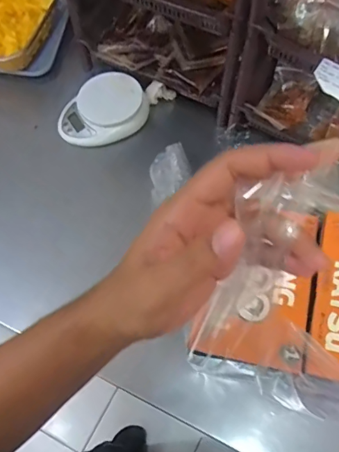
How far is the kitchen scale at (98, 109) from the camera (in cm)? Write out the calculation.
Opposite edges: (60, 113), (149, 113)
Actual size ≈ 15.0 cm
Apparent size = 149 - 60 = 89 px
Focal length ≈ 440 px
Distance = focal length · actual size / apparent size = 440 · 15.0 / 89 = 74.2 cm
